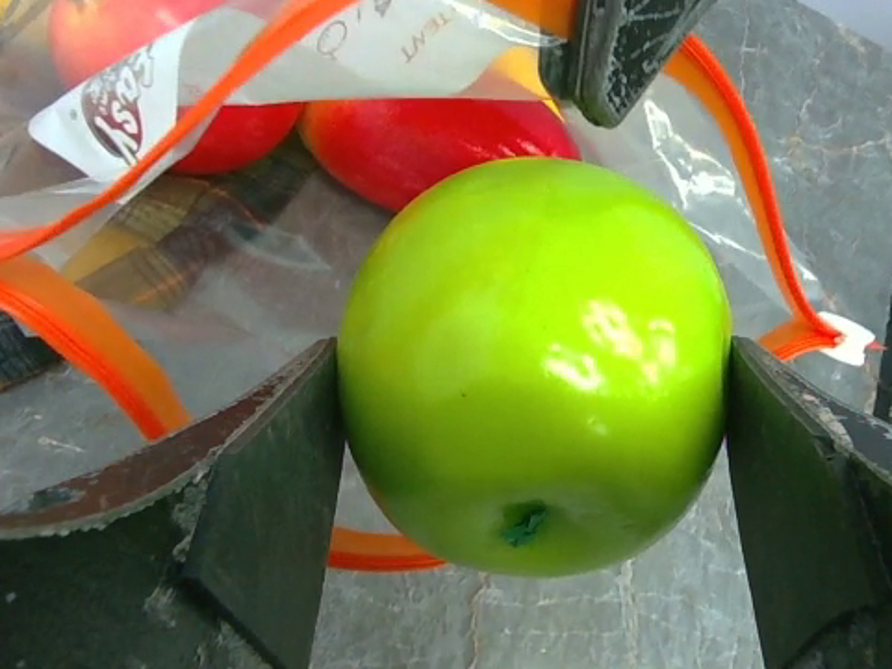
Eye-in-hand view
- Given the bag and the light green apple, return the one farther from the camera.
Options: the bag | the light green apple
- the bag
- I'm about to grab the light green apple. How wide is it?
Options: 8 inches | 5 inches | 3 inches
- 3 inches
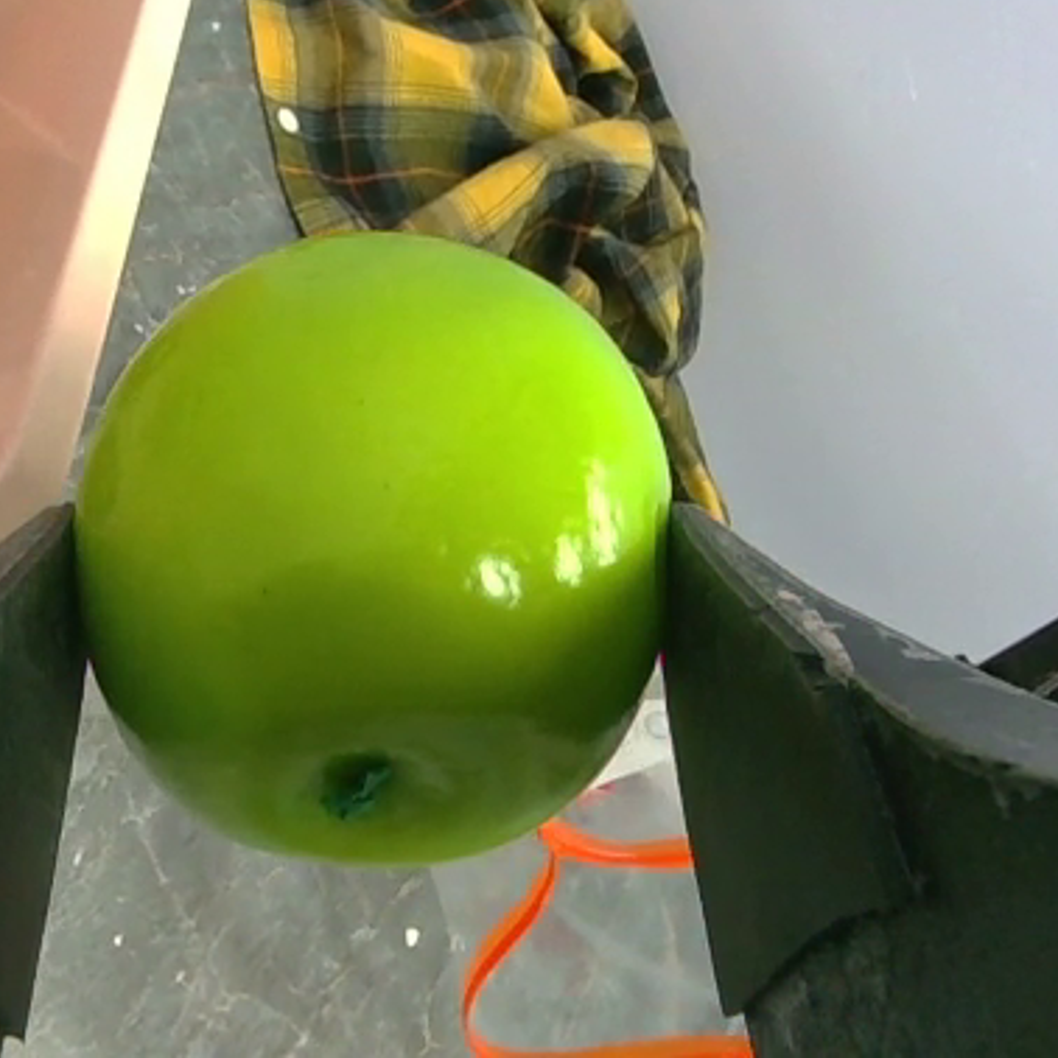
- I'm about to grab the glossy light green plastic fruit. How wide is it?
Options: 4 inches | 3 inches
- 3 inches
